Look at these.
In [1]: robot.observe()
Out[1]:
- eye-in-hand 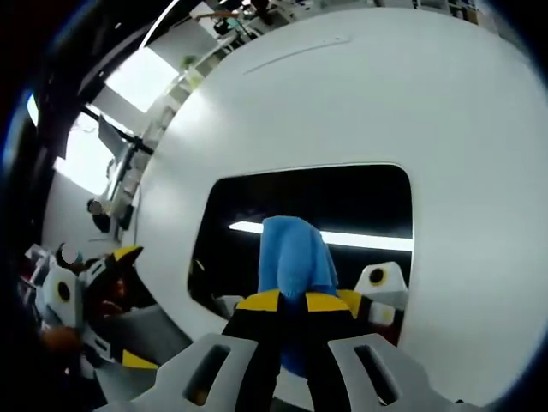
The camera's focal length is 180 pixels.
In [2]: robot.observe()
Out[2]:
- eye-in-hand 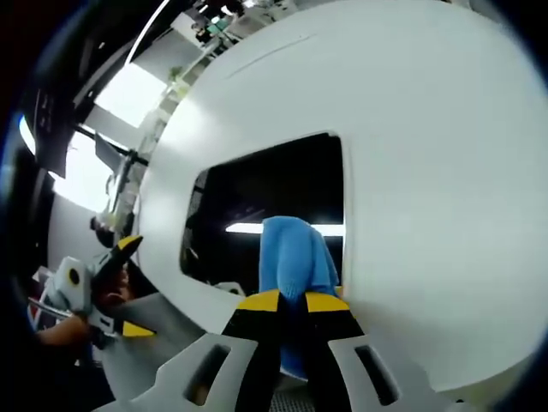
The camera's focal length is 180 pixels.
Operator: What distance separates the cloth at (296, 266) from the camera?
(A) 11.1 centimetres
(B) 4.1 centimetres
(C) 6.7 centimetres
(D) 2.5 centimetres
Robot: A
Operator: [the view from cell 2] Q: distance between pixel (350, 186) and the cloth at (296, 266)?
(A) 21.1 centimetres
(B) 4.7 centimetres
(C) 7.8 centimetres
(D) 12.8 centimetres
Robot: C
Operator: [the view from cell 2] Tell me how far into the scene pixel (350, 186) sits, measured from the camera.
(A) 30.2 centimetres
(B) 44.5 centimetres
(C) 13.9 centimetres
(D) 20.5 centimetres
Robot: C
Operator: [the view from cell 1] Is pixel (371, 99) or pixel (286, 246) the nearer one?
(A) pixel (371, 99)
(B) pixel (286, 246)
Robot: B
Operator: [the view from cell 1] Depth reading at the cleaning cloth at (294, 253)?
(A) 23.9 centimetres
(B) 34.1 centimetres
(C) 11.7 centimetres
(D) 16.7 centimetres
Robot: C
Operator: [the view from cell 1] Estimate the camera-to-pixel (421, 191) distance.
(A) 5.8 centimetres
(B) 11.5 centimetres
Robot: B
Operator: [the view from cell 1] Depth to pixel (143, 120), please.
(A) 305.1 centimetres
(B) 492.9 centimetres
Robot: A
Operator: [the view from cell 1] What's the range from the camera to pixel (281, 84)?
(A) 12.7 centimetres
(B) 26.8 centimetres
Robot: B
